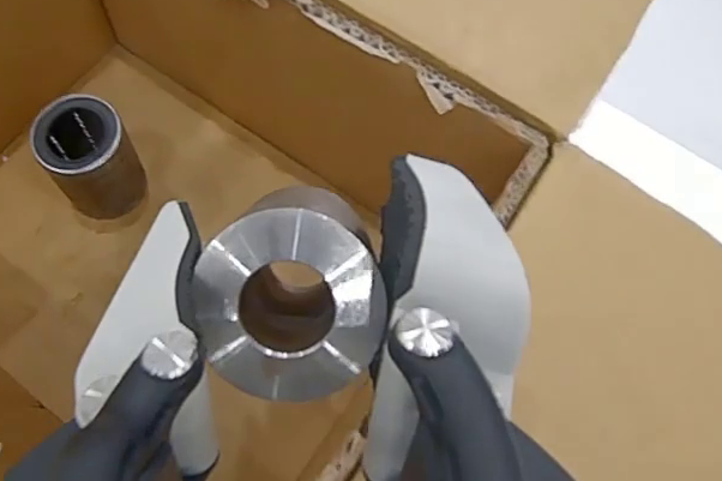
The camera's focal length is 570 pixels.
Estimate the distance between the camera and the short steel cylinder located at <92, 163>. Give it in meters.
0.312 meters
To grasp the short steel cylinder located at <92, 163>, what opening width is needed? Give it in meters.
0.047 meters
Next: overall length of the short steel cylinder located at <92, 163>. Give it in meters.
0.078 meters
